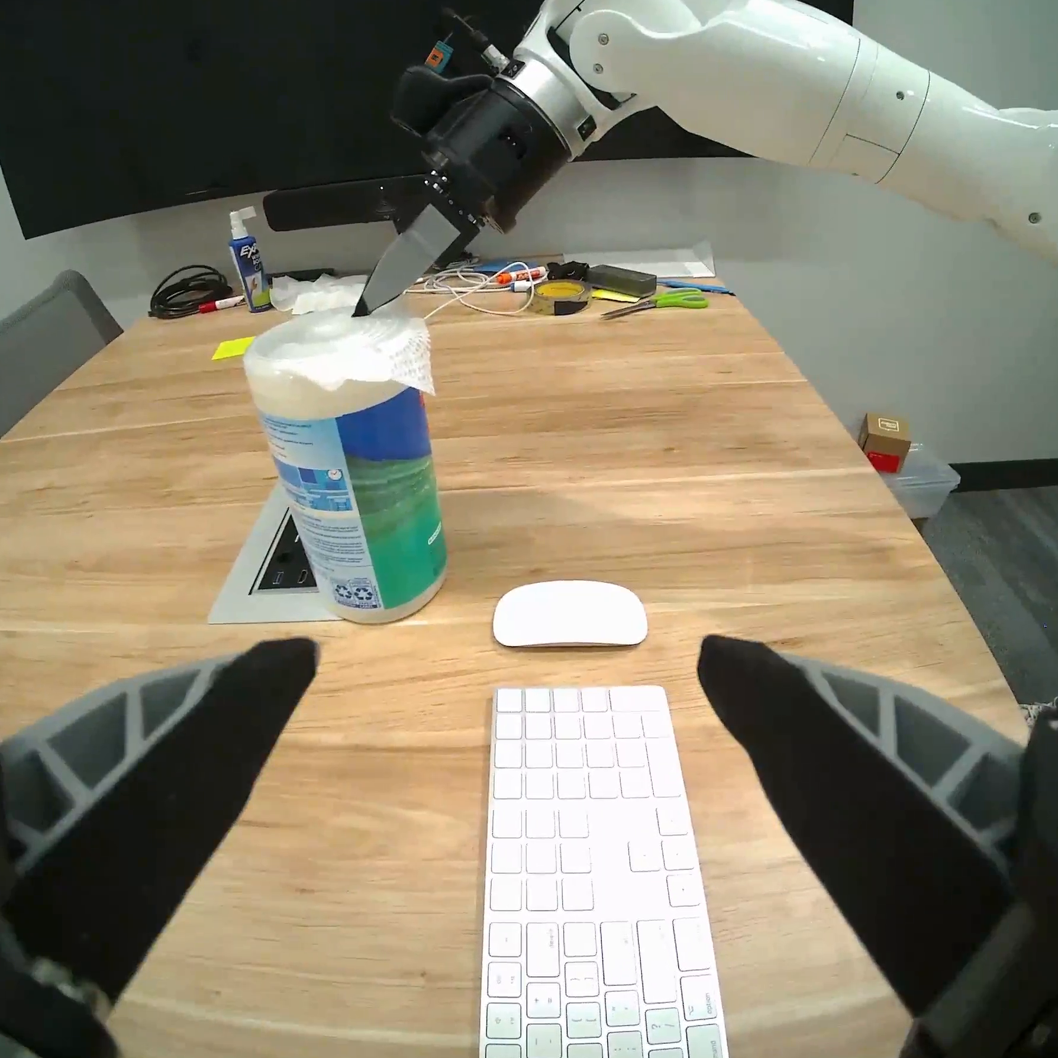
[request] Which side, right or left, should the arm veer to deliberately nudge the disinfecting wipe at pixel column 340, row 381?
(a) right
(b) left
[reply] (b) left
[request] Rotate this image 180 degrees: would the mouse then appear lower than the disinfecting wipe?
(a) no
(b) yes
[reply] (a) no
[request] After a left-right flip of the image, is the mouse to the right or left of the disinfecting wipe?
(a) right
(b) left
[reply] (b) left
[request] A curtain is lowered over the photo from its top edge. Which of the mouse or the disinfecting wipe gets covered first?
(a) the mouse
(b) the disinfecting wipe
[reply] (b) the disinfecting wipe
